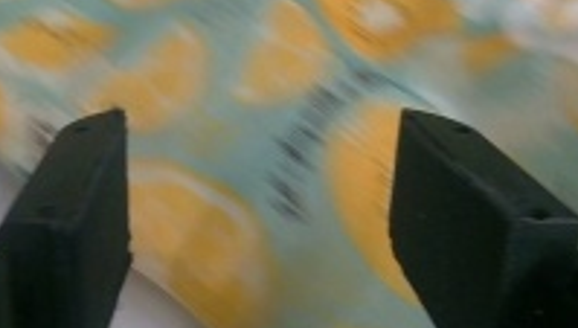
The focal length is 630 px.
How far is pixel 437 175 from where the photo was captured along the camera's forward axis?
3.60 inches

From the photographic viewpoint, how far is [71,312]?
0.071 metres

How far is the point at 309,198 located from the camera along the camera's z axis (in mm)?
168

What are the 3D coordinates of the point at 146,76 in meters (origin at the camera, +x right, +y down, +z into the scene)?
(-0.041, -0.025, 0.177)

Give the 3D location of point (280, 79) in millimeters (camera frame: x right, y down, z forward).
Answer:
(-3, -25, 185)

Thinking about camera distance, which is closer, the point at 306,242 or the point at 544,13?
the point at 306,242

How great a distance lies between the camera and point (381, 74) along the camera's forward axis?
19.5 centimetres

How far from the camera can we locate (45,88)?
16.9 cm

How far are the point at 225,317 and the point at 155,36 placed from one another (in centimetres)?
8.5

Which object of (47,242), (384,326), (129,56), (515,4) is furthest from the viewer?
(515,4)

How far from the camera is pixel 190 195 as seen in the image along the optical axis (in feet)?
0.534

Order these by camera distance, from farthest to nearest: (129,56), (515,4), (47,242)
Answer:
(515,4) → (129,56) → (47,242)

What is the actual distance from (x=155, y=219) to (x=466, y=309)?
91 millimetres

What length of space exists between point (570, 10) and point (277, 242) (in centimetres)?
13.8

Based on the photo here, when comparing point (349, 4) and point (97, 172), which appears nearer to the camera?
point (97, 172)

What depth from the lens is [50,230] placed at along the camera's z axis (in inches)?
2.67

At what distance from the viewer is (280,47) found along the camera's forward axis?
7.51 inches

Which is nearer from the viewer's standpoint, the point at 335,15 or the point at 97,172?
the point at 97,172

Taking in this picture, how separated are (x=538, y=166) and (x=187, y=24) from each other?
4.30 inches

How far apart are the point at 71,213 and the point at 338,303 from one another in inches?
3.80

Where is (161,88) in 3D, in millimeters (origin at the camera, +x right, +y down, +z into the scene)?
(-37, -22, 176)

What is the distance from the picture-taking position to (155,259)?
15.2 cm

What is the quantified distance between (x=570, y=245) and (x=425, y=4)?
154mm
